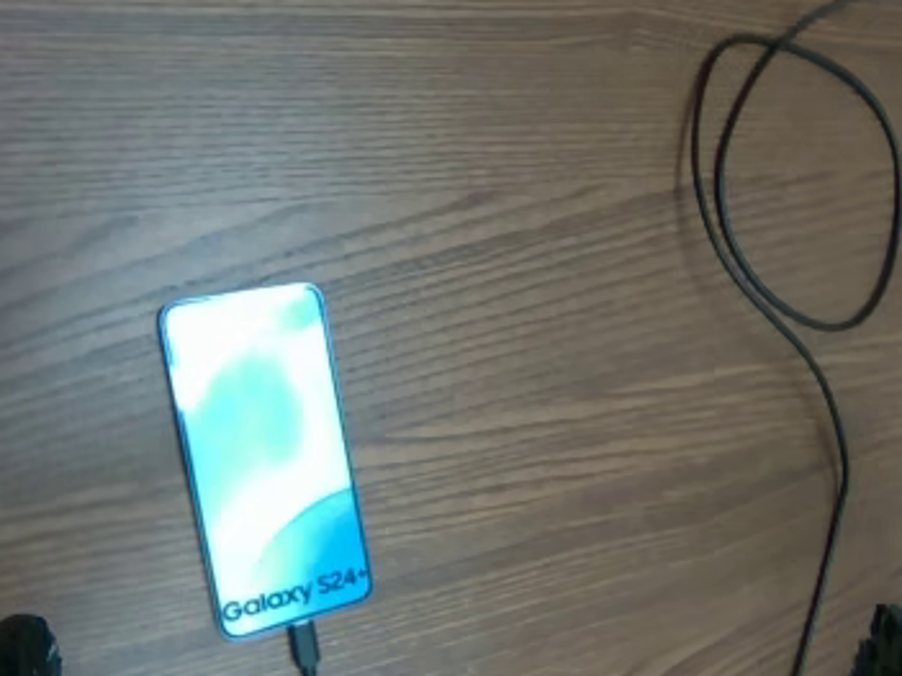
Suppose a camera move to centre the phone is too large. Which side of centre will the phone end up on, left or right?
right
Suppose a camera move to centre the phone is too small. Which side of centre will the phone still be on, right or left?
left
